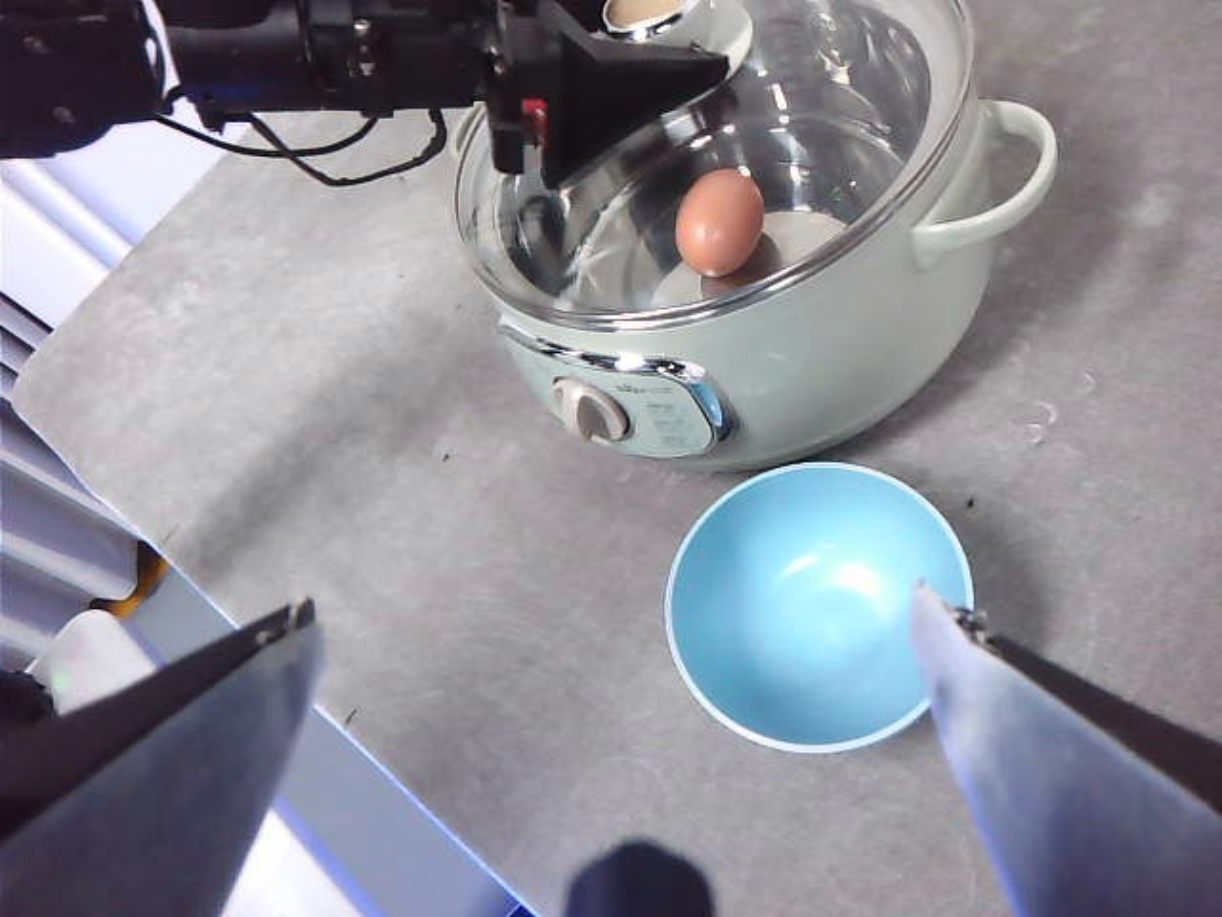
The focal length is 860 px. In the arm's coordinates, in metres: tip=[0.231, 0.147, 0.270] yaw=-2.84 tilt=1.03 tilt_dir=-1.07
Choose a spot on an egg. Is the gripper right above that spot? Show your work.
Egg: at (718, 224)
Spot straight below the gripper: (832, 902)
Error right in the picture ≈ -0.005 m
Error up in the picture ≈ 0.283 m
Picture right, in the arm's axes = (cos(yaw), sin(yaw)) = (cos(-2.84), sin(-2.84)) = (-0.955, -0.297)
Picture up, in the arm's axes = (-sin(yaw), cos(yaw)) = (0.297, -0.955)
Move = error right · picture right + error up · picture up = -0.005 · (-0.955, -0.297) + 0.283 · (0.297, -0.955) = (0.089, -0.269) m
Goal = tip + move = (0.231, 0.147) + (0.089, -0.269) = (0.320, -0.122) m
Length of the move = √(0.089² + (-0.269)²) = 0.283 m
Lined up (within 0.02 m)? 0.283 ≥ 0.02, so no
